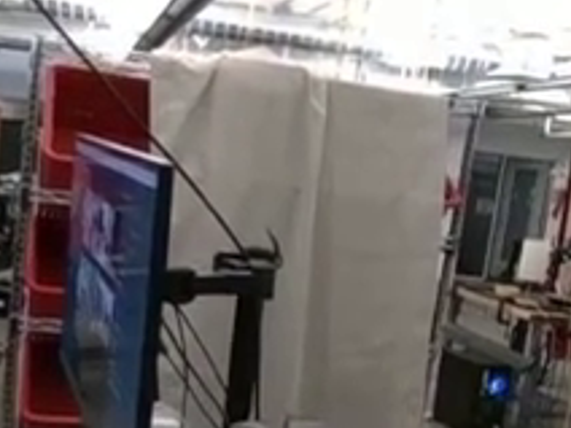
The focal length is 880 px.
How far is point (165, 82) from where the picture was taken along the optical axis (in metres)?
2.15

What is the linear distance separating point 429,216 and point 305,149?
42.4 cm

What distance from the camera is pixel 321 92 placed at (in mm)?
2277

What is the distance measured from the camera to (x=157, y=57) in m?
2.12

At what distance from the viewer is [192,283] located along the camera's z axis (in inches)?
51.41

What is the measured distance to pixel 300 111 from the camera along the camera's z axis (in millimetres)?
2259

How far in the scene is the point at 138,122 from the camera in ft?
6.91

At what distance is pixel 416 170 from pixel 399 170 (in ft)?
0.17

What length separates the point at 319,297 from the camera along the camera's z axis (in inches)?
92.04

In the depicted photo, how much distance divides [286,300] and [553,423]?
145.62 inches

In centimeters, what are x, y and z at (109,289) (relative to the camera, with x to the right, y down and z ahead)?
(-23.5, 10.0, 113.3)

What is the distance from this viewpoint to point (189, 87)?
2167 millimetres

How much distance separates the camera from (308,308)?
232.8 cm

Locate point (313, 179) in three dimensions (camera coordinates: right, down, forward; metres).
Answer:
(0.065, -0.085, 2.279)

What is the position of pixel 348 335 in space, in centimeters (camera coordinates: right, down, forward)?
(16.8, 33.6, 240.5)
